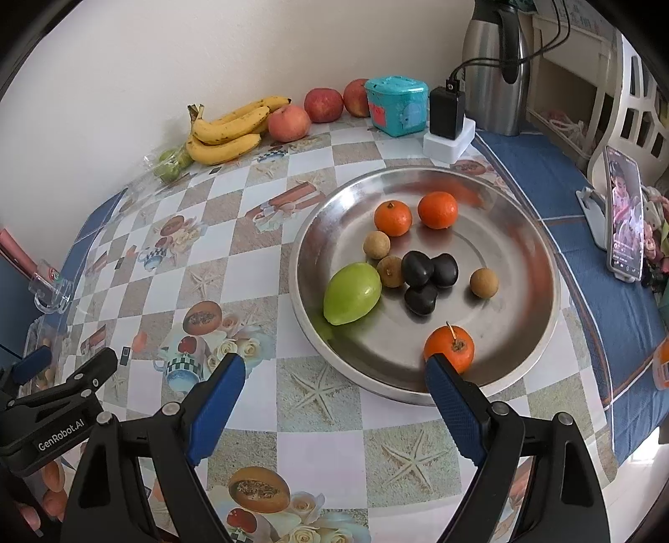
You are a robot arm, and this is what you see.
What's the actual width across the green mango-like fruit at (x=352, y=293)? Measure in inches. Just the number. 2
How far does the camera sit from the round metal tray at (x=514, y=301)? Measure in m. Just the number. 0.19
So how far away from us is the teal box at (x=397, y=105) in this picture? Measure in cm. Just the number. 30
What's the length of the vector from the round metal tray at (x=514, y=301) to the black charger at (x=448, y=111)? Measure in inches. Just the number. 9
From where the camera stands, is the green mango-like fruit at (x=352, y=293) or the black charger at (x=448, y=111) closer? green mango-like fruit
